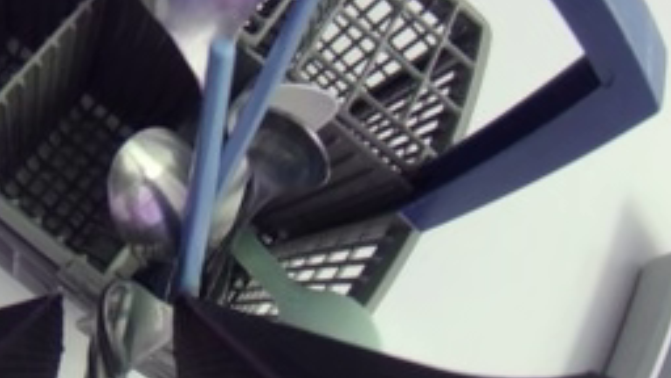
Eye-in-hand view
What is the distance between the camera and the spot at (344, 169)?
0.178 m.

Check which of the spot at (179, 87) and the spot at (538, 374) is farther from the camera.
The spot at (538, 374).

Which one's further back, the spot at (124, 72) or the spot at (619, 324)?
The spot at (619, 324).

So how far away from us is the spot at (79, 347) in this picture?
0.228 m.

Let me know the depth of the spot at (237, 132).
0.139 m.

